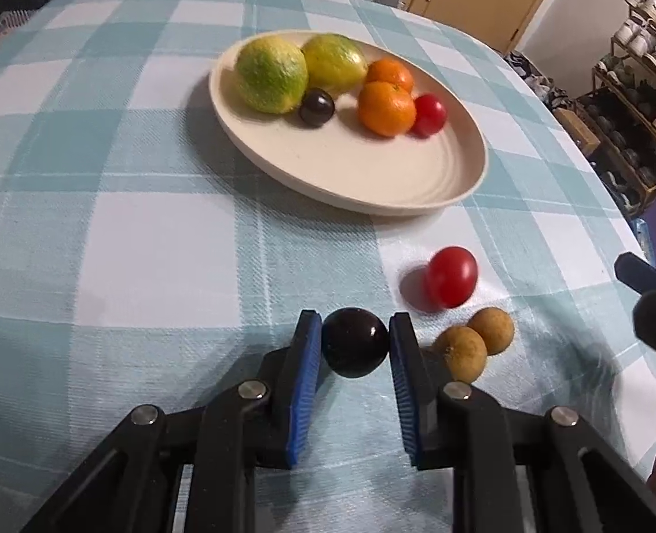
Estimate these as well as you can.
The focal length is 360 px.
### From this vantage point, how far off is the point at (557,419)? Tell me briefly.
Estimated at 6.4 cm.

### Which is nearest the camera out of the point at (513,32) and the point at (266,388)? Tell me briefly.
The point at (266,388) is nearer.

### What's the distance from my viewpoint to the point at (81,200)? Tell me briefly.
Around 15.3 cm.

